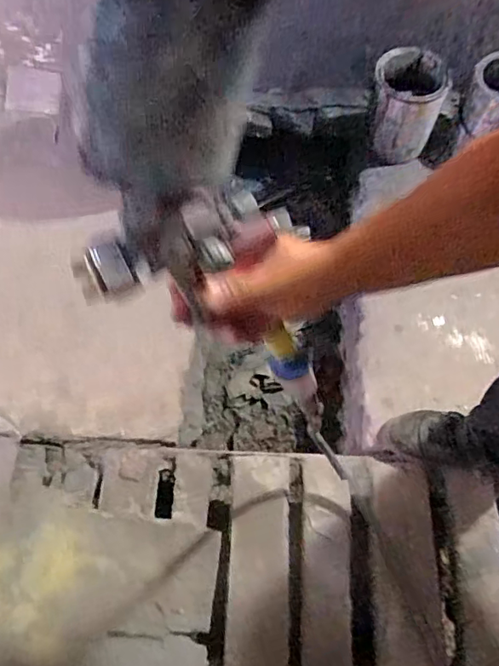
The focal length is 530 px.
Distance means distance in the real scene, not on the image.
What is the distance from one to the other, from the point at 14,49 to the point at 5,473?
1.085m

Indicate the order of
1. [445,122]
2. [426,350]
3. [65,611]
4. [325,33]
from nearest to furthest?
[65,611], [426,350], [325,33], [445,122]

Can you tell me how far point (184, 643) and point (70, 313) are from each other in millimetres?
811

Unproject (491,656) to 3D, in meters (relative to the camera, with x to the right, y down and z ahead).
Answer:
(0.419, 0.559, 0.915)

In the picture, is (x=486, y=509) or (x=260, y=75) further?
(x=260, y=75)

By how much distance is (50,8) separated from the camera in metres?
1.235

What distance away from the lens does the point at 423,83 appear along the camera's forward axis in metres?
1.282

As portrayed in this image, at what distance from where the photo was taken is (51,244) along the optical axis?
1319 mm

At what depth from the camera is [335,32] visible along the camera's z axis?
1.260 metres

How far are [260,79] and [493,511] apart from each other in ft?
3.587

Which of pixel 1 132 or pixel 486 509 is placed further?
pixel 1 132

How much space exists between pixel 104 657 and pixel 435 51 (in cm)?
143.4

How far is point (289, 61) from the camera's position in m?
1.279

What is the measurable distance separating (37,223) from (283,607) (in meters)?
1.002

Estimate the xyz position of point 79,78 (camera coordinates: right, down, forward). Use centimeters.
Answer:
(-44.7, -66.9, 139.3)

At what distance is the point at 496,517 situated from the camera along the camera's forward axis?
100.3cm

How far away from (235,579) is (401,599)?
0.305 m

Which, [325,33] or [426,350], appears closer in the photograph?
[426,350]

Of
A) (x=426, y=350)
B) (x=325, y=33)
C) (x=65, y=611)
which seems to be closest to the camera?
(x=65, y=611)

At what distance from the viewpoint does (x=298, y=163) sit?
5.073ft

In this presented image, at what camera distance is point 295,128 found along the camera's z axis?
1.460m

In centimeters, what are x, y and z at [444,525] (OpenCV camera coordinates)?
(36.9, 36.6, 100.4)

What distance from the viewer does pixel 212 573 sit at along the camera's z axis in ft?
3.156
